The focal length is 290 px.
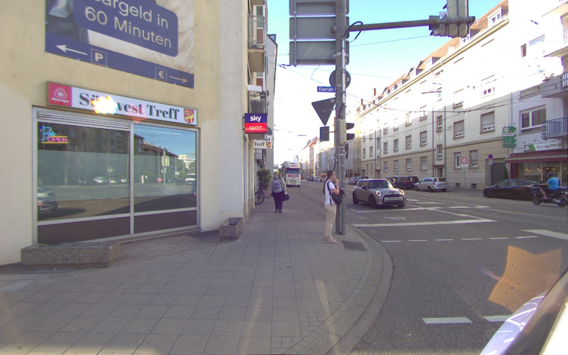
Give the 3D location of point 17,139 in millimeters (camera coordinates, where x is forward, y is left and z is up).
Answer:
(5033, 4497, 573)

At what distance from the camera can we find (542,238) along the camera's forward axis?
692 centimetres

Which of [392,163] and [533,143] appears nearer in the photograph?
[533,143]

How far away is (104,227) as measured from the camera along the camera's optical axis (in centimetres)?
601

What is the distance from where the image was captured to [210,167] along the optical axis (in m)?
7.87

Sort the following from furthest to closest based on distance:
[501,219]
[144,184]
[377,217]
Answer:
[377,217] → [501,219] → [144,184]

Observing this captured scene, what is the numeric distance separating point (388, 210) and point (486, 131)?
21335 mm

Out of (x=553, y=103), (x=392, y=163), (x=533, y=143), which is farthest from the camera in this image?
(x=392, y=163)

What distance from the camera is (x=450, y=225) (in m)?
9.00

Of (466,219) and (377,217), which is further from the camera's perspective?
(377,217)

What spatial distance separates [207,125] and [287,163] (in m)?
37.7

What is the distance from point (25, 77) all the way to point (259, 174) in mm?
15047

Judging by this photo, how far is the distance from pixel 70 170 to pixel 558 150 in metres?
28.1

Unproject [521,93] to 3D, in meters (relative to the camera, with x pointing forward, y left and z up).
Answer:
(24.02, -19.69, 6.34)

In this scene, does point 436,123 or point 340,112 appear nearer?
point 340,112

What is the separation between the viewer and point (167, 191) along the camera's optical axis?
711 cm

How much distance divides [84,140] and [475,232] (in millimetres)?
11010

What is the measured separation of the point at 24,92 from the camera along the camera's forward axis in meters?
5.08

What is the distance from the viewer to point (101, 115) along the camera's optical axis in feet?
19.8

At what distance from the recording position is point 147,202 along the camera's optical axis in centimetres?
674

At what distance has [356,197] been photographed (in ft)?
56.5

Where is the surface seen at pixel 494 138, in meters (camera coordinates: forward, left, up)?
(26.79, -19.56, 3.10)

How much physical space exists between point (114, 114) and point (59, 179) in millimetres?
1585
